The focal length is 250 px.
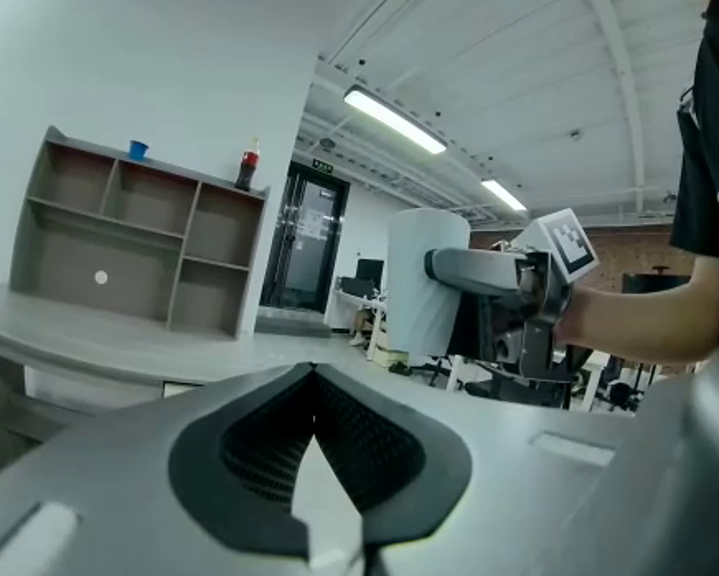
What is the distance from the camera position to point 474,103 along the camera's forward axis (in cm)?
200.8

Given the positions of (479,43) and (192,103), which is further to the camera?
(479,43)

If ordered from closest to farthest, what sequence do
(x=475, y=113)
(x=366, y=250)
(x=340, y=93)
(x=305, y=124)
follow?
1. (x=340, y=93)
2. (x=475, y=113)
3. (x=305, y=124)
4. (x=366, y=250)

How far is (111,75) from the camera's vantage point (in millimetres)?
461

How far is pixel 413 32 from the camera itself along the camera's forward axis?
1.305 m

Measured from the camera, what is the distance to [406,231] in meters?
0.226

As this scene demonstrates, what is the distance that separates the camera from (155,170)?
0.618 m

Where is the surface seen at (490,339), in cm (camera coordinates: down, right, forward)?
(5.7, 14.0, 26.2)

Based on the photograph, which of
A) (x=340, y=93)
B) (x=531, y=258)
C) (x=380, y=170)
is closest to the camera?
(x=531, y=258)

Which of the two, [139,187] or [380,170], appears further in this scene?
[380,170]

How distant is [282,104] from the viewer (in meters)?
0.927

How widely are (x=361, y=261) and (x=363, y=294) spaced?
2.076 feet

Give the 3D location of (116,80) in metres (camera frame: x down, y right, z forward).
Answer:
(-0.812, -0.954, 0.482)

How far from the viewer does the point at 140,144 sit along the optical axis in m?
0.559

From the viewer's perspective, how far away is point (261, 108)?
0.871 meters

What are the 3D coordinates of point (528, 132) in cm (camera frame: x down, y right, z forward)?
(-160.8, 195.6, 224.4)

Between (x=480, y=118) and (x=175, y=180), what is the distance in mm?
2869

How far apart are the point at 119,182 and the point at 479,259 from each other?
42.10 inches

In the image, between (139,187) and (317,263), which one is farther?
(317,263)

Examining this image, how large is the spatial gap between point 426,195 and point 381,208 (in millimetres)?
901

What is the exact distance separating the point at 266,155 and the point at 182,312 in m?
0.758

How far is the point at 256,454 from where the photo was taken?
0.073 m

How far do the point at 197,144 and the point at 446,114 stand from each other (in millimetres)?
2568
